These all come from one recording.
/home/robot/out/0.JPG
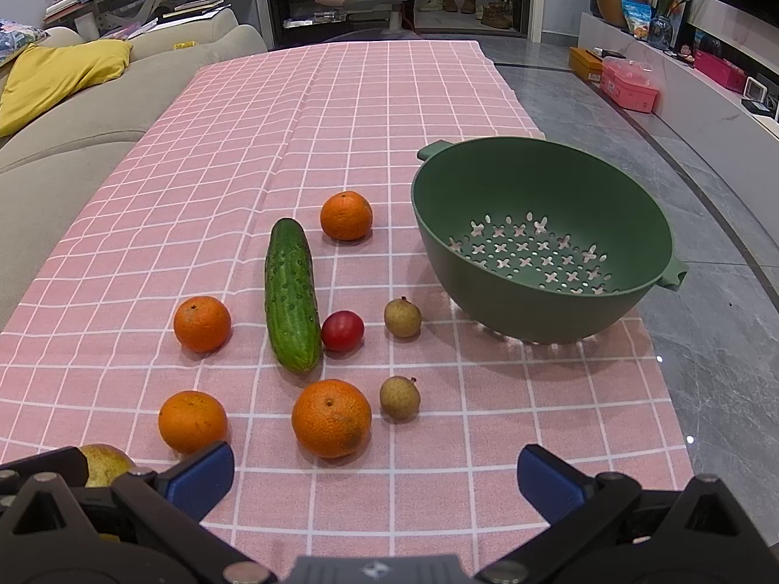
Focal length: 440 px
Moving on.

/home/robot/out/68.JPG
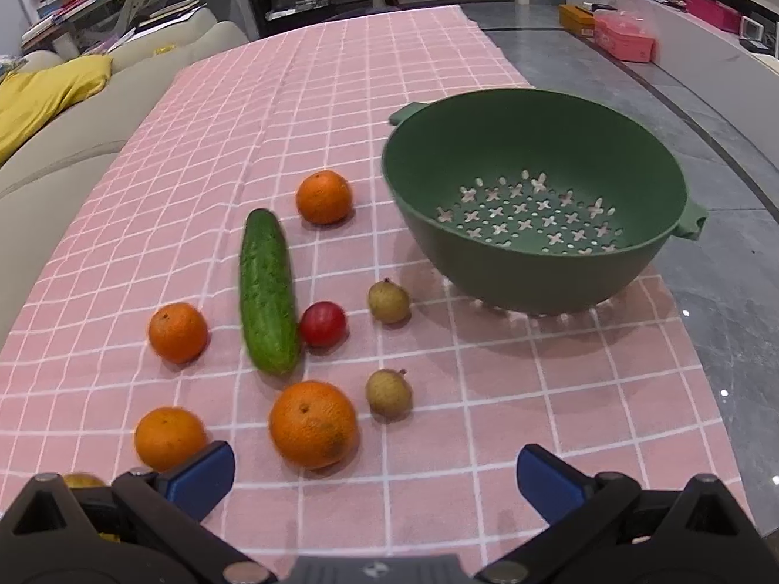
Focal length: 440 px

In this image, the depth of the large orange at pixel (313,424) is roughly 21.6 cm.
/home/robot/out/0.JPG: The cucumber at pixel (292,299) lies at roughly 30.2 cm from the camera.
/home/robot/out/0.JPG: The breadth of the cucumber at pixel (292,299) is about 3.7 cm.
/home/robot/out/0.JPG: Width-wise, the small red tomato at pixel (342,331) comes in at 3.0 cm.
